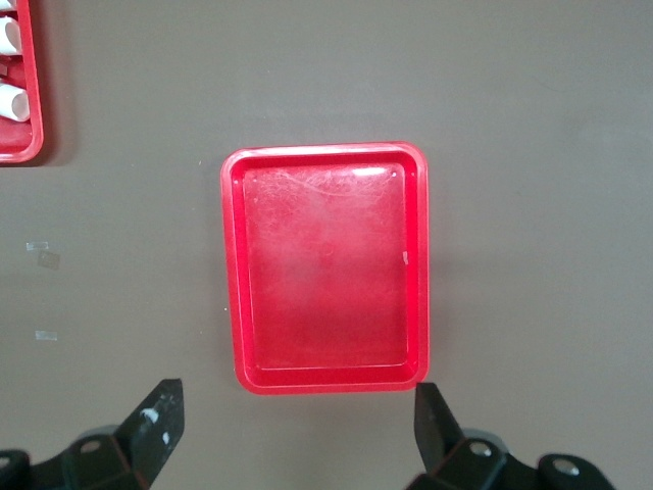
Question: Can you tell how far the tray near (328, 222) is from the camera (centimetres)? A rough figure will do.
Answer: Approximately 54cm.

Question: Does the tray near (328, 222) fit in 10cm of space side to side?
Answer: No.

